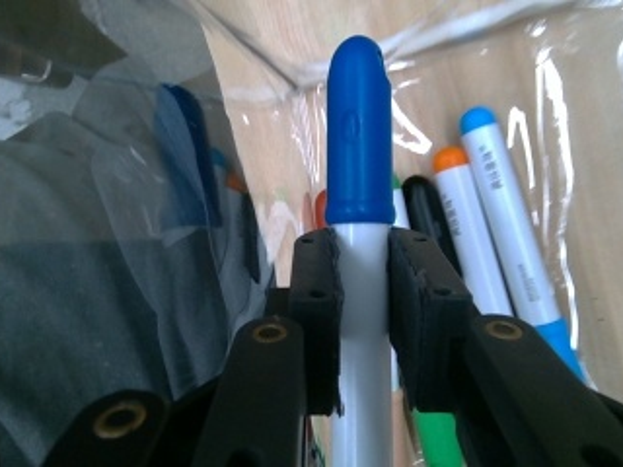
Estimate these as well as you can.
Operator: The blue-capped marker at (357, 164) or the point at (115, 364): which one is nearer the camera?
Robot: the blue-capped marker at (357, 164)
